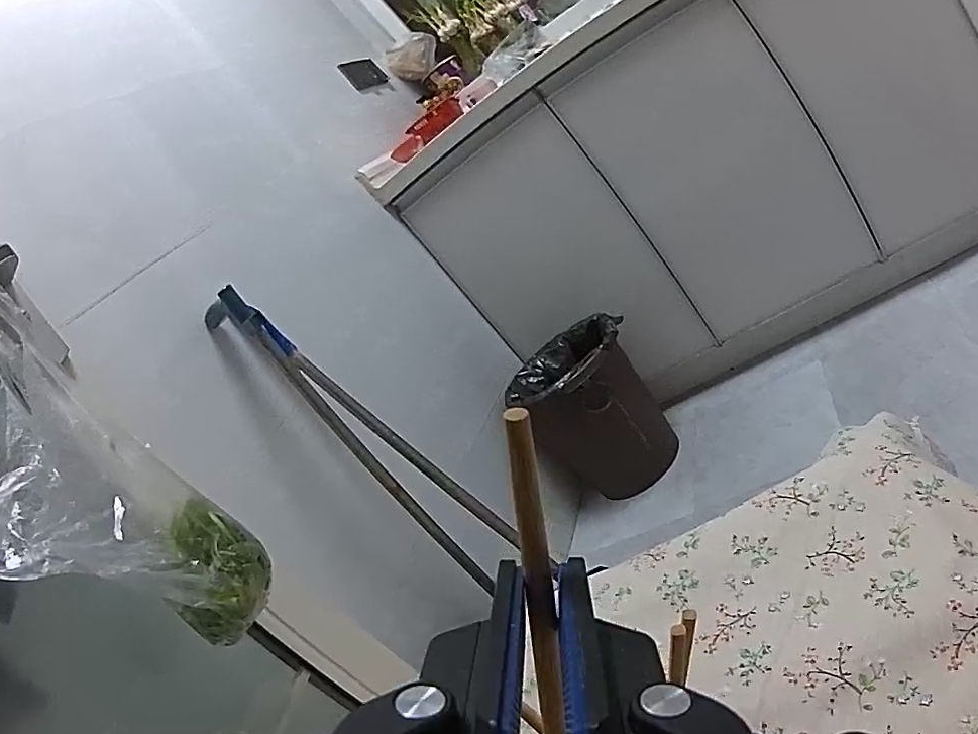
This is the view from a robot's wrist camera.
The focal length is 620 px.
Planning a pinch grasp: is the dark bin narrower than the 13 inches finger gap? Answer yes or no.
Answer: Yes
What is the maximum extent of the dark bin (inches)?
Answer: Roughly 14.2 inches.
